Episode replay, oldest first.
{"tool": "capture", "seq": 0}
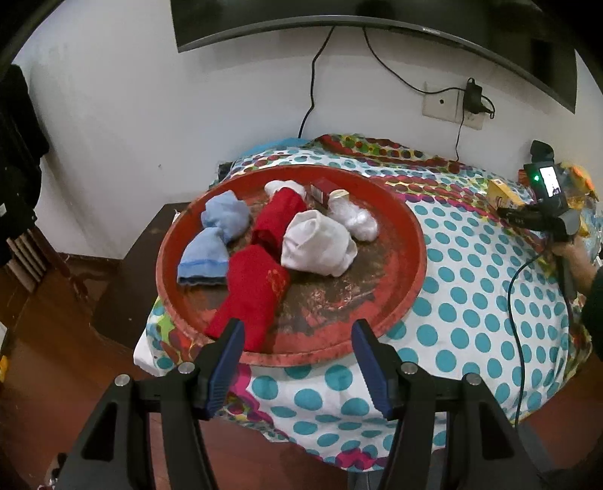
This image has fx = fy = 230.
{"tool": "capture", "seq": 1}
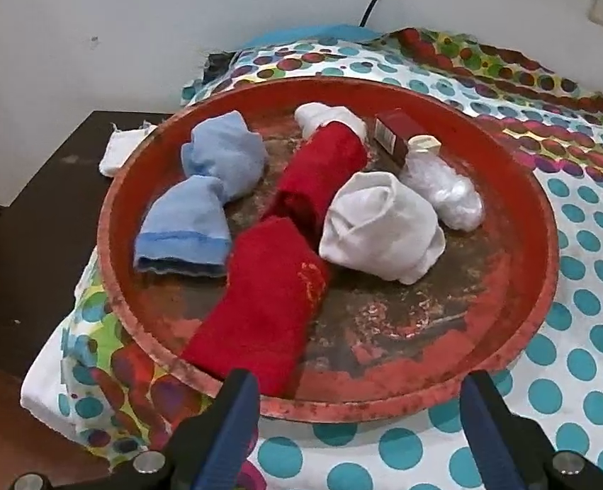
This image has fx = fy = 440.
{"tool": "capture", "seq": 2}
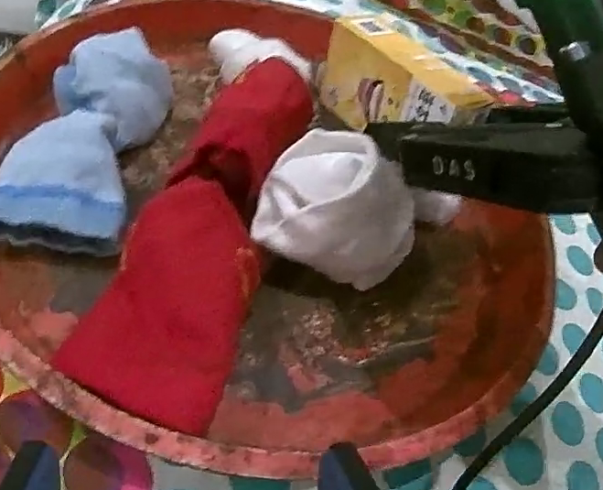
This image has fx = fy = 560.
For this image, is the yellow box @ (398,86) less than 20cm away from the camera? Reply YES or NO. NO
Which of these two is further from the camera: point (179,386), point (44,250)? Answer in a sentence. Point (44,250) is farther.
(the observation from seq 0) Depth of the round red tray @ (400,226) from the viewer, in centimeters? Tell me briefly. Looks like 28.7cm.
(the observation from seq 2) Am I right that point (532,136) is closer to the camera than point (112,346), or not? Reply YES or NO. YES
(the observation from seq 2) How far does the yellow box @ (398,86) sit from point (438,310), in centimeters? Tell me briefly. About 11.3cm apart.
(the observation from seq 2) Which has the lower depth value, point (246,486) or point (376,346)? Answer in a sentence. Point (246,486) is closer.
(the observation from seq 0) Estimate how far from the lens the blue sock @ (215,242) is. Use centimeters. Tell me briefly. About 25.1cm from the camera.
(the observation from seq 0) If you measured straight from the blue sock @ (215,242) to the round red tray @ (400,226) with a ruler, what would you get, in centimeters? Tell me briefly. About 23.5cm.
